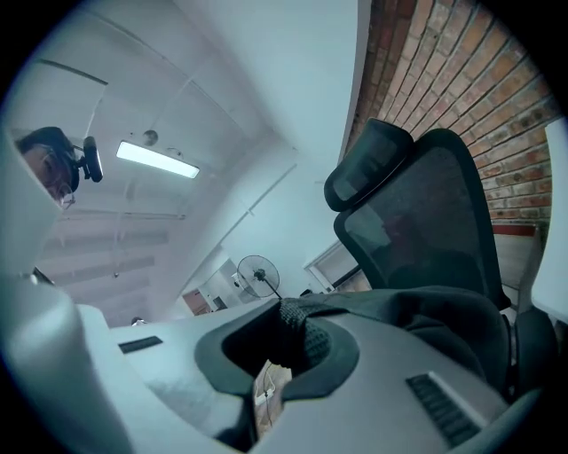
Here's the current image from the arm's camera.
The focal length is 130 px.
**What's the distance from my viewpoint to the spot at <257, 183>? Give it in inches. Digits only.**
96.2

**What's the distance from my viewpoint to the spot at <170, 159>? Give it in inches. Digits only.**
51.8

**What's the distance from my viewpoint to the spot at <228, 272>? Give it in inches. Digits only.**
127.5

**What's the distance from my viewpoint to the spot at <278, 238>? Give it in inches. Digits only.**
93.4

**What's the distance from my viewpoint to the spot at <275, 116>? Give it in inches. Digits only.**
63.7

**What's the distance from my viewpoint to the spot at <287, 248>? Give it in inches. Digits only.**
91.5

